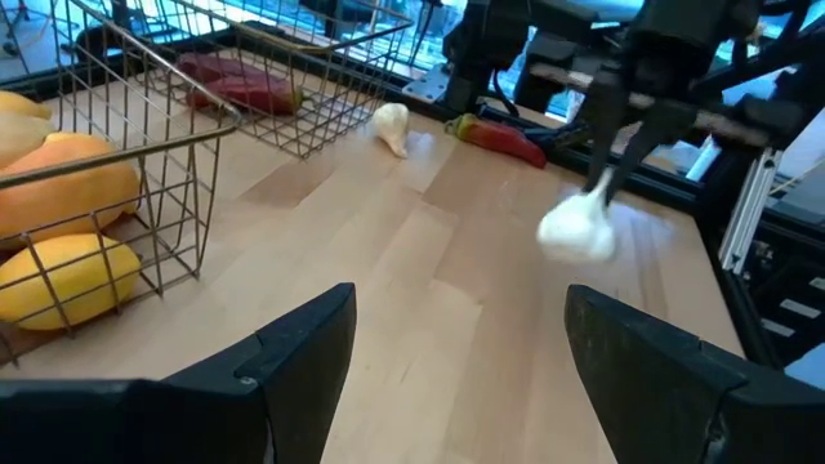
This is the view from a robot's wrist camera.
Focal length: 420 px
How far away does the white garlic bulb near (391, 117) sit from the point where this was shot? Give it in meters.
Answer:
Its depth is about 0.500 meters.
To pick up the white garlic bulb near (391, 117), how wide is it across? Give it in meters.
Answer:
Looks like 0.039 meters.
